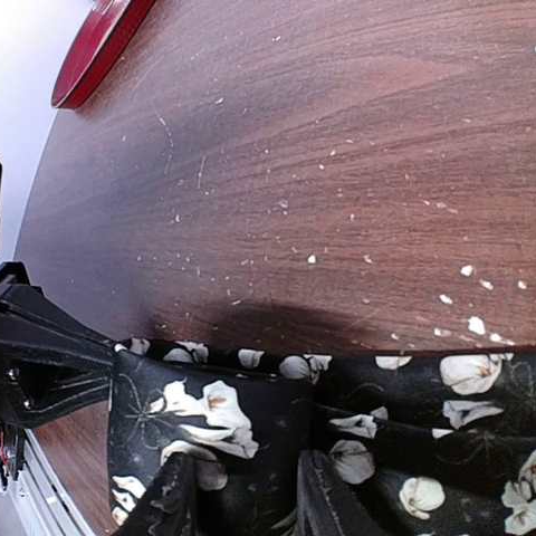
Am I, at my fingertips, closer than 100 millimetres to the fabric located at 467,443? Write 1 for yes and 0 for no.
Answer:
1
